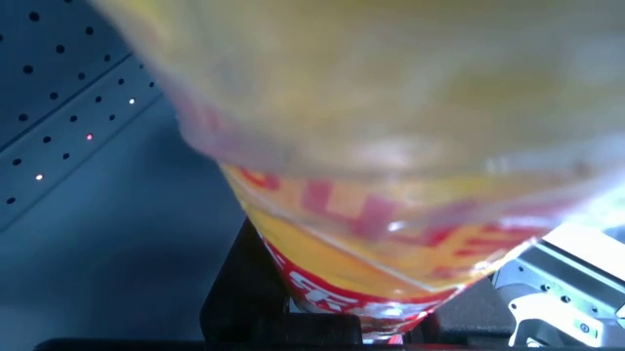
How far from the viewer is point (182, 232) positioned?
0.860 ft

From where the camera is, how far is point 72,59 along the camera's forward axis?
0.778 feet

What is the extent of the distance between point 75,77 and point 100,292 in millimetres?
164

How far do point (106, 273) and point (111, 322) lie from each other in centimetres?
3.6

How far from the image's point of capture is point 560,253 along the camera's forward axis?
41.1cm

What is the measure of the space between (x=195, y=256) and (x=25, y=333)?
11.8cm

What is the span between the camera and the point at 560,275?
1.348 ft

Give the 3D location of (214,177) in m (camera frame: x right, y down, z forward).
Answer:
(-0.088, -0.003, 0.289)

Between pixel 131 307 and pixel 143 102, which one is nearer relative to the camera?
pixel 131 307

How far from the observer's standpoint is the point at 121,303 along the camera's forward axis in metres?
0.234

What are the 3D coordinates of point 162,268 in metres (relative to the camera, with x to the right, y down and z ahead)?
(-0.116, 0.068, 0.248)

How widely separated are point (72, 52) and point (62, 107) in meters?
0.043

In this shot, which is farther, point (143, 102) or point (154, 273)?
point (143, 102)

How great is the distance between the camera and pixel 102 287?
23.8 centimetres

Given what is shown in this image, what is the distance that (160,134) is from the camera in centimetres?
30.4

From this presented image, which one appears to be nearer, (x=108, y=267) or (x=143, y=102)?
(x=108, y=267)

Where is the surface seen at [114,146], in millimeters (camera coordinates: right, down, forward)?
(-181, -32, 293)

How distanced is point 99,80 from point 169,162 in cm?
8.5

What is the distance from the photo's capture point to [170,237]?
26.0 centimetres

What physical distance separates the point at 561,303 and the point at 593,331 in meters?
0.039

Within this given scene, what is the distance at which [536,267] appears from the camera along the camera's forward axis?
0.417 meters
